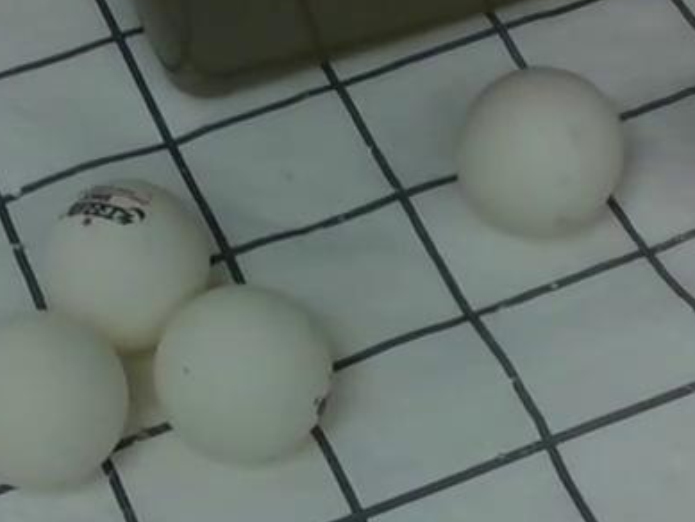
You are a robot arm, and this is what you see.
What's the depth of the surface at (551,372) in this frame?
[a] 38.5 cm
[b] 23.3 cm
a
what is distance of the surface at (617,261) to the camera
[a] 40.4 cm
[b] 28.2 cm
a
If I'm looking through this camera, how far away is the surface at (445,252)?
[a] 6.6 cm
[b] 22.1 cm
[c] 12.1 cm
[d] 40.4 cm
d
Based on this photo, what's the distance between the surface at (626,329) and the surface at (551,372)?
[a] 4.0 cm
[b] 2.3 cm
b
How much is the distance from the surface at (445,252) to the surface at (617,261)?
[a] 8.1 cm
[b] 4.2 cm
b
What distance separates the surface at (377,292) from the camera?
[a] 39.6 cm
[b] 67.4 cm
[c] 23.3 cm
a
